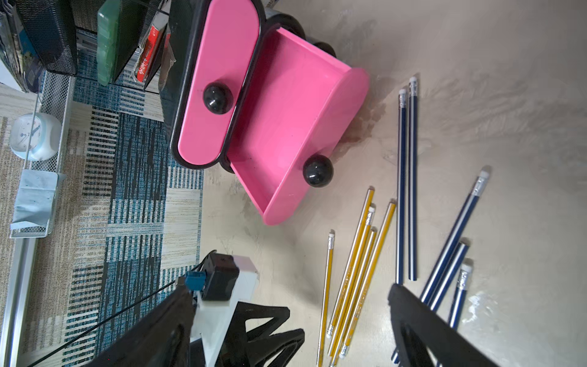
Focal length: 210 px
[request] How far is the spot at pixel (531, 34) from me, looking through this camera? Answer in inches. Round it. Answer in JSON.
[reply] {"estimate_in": 6}
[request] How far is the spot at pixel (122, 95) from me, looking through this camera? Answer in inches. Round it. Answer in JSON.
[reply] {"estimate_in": 26}
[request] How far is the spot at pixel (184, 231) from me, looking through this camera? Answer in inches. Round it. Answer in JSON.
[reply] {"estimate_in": 29}
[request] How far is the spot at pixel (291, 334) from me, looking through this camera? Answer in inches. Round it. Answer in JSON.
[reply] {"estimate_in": 9}
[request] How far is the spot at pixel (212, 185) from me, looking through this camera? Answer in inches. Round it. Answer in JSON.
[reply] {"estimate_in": 26}
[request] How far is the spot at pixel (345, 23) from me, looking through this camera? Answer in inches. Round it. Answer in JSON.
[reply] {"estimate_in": 12}
